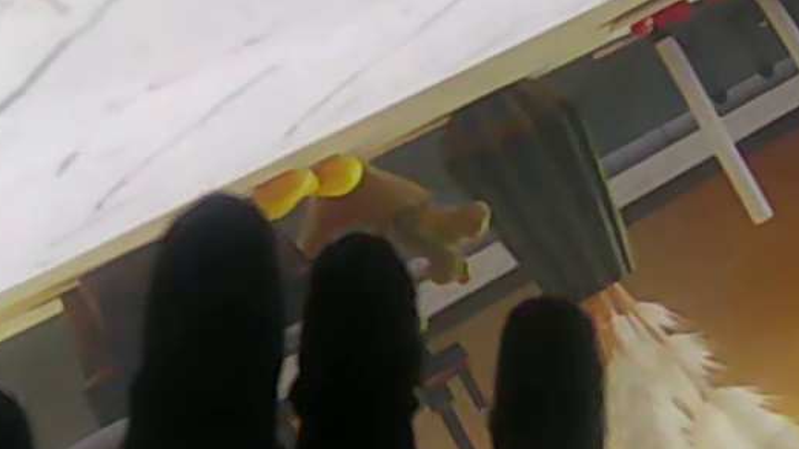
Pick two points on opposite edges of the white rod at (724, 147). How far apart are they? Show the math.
Real span ≈ 18.8 cm
Endpoints: (662, 39), (766, 220)
Span in pixels = √((766 − 662)² + (220 − 39)²) = 209 px
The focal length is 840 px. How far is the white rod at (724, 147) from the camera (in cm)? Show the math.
Distance from the camera = focal length × real span ÷ span in pixels = 840 × 18.8 ÷ 209 = 75.6 cm
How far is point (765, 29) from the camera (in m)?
0.78
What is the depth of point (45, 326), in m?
0.60
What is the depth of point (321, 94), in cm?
31.9
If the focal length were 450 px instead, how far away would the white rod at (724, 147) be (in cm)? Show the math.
Distance from the camera = focal length × real span ÷ span in pixels = 450 × 18.8 ÷ 209 = 40.5 cm
